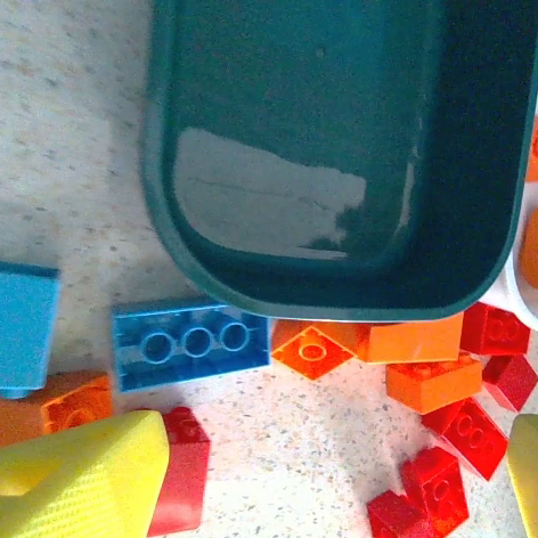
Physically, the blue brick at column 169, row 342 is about 63 millimeters in length.
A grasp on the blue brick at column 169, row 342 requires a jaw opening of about 33 millimeters.
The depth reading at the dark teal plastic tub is 226 millimeters.
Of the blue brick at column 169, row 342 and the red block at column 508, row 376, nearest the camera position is the blue brick.
